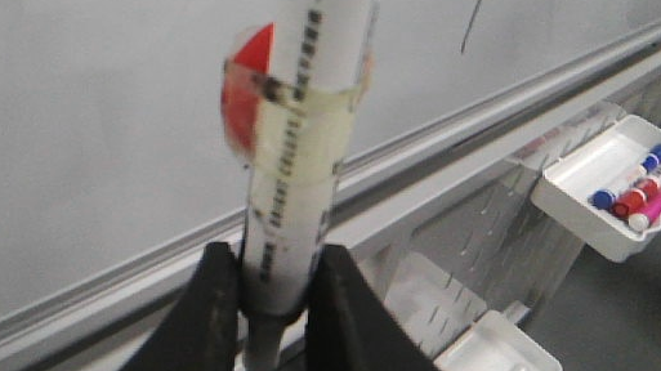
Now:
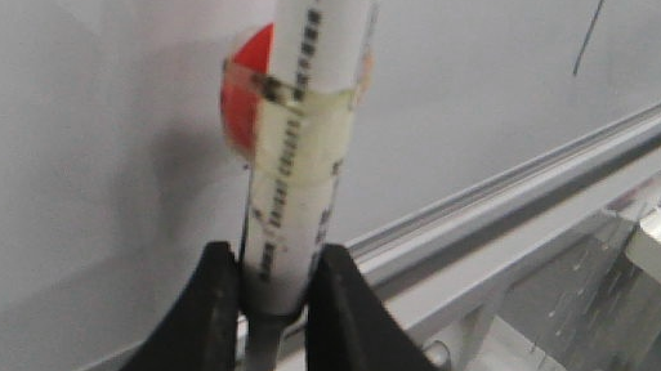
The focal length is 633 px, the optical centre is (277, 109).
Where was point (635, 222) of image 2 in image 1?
[539, 171]
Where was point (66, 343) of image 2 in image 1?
[16, 286]
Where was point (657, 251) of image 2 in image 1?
[560, 198]
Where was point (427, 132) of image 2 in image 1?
hidden
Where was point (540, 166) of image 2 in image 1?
[437, 129]
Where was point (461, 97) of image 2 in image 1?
hidden
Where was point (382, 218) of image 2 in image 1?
hidden
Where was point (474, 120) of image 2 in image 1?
[370, 94]
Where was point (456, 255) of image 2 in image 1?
[366, 205]
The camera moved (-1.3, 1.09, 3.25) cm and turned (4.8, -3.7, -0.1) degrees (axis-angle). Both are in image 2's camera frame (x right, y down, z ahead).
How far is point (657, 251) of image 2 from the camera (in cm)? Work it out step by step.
In image 1: (560, 198)
Lens distortion: small
Without the rotation = (560, 198) rotated by (-4.8, 3.7, 0.1) degrees = (615, 257)
Disparity in x = 615 - 657 = -42 px
Pixels from centre = 615 - 277 = 338 px
Depth = (focal length * move right - pixels from centre * move ahead) / disparity = (633 * (-1.3) - 338 * 3.25) / (-42) = (-822.9 - 1098.5) / (-42) = -1921.4 / (-42) = 45.7 cm
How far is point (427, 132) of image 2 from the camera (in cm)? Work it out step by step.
In image 1: hidden, so can't triangulate
Estimated depth: about 19.0 cm
